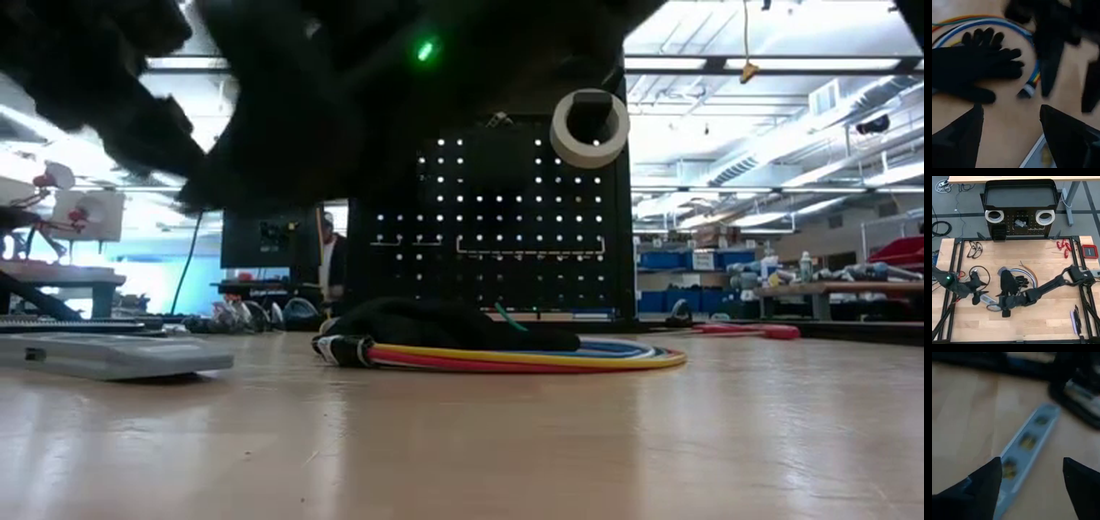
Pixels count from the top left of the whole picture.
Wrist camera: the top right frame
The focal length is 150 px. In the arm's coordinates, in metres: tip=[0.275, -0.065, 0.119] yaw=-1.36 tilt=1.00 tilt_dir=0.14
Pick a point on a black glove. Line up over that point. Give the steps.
Black glove: pixel (969, 70)
Where the gripper would land: (995, 153)
Error right in the image ≈ -0.047 m
Error up in the image ≈ 0.119 m
Image right, in the arm's axes = (cos(yaw), sin(yaw)) = (cos(-1.36), sin(-1.36)) = (0.209, -0.978)
Image up, in the arm's axes = (-sin(yaw), cos(yaw)) = (0.978, 0.209)
Move = error right * image right + error up * image up = -0.047 * (0.209, -0.978) + 0.119 * (0.978, 0.209) = (0.107, 0.071) m
New position = tip + move = (0.275, -0.065) + (0.107, 0.071) = (0.382, 0.006) m
Distance to move = sqrt(0.107^2 + 0.071^2) = 0.128 m
Lined up already (within 0.02 m)? 0.128 >= 0.02, so no
